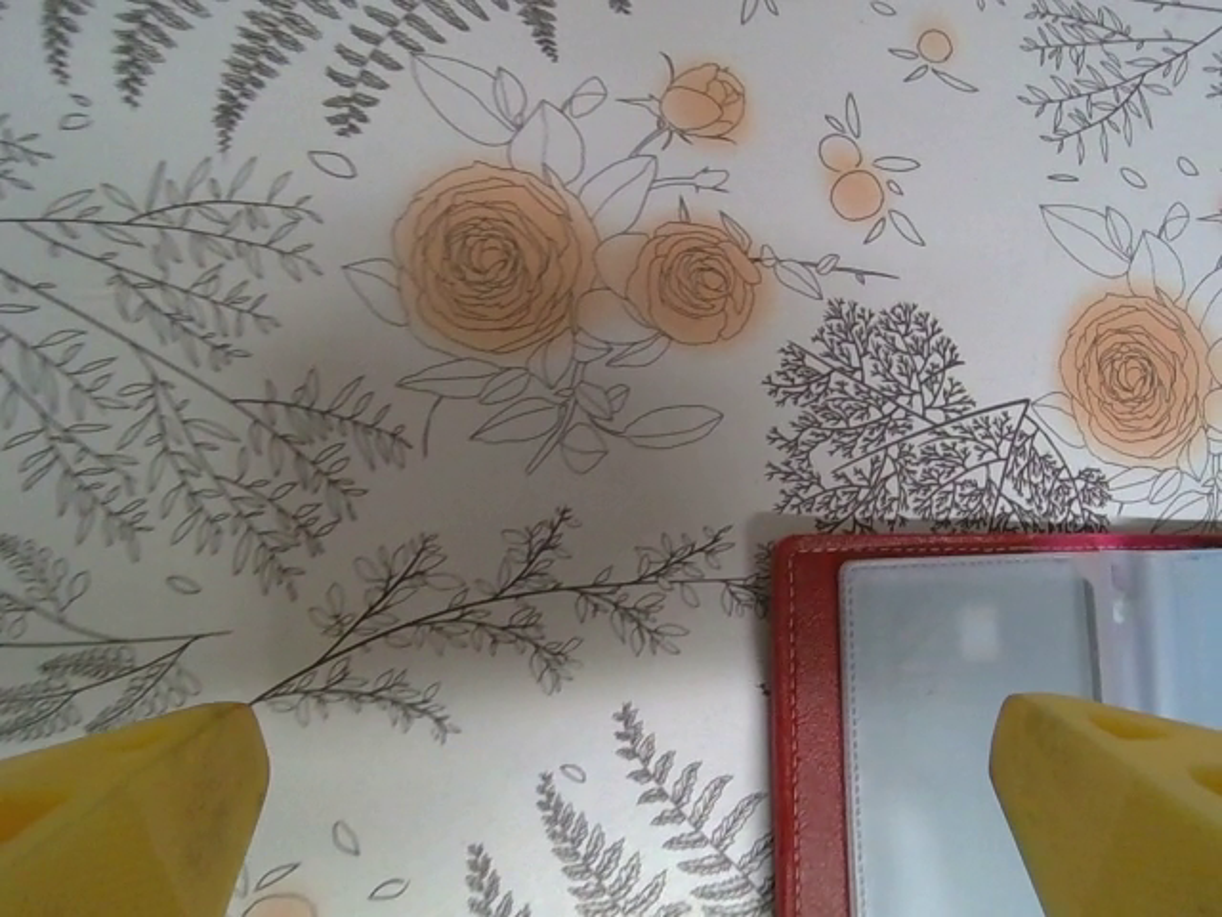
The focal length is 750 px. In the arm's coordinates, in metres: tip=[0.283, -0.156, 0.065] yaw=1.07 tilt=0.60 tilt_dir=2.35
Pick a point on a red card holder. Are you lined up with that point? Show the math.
Red card holder: pixel (808, 721)
Going straight down, the gripper lands at: (578, 667)
Offset right in the picture ≈ 0.045 m
Offset up in the picture ≈ -0.011 m
Picture right, in the arm's axes = (cos(yaw), sin(yaw)) = (cos(1.07), sin(1.07)) = (0.480, 0.877)
Picture up, in the arm's axes = (-sin(yaw), cos(yaw)) = (-0.877, 0.480)
Move = offset right × picture right + offset up × picture up = 0.045 × (0.480, 0.877) + (-0.011) × (-0.877, 0.480) = (0.031, 0.034) m
New position = tip + move = (0.283, -0.156) + (0.031, 0.034) = (0.314, -0.122) m
Distance to move = √(0.031² + 0.034²) = 0.046 m
Lined up (within 0.02 m)? 0.046 ≥ 0.02, so no
